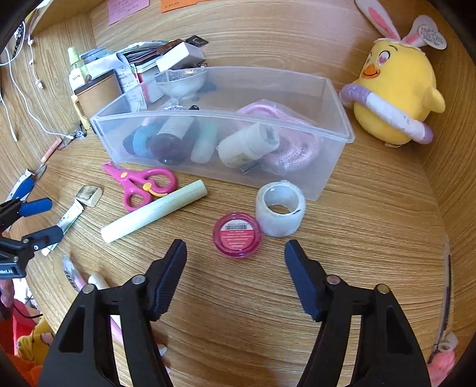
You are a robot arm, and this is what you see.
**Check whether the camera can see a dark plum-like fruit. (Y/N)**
N

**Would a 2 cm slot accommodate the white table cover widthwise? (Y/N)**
not found

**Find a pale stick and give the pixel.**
(155, 213)

